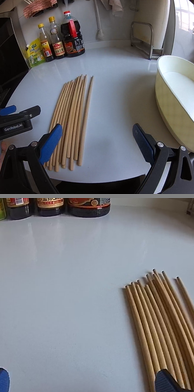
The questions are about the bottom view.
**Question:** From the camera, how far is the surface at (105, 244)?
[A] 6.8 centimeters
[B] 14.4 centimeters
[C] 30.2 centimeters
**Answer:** [C]

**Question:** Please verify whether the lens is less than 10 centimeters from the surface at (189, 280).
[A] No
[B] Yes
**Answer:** [A]

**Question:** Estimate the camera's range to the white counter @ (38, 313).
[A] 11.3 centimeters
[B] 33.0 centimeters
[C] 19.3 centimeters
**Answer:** [C]

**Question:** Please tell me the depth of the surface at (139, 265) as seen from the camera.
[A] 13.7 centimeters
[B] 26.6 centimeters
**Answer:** [B]

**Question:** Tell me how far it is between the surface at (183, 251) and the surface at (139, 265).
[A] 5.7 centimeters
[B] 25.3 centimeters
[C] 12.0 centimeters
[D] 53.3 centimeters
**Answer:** [C]

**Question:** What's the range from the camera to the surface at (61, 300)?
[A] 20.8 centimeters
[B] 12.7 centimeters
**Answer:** [A]

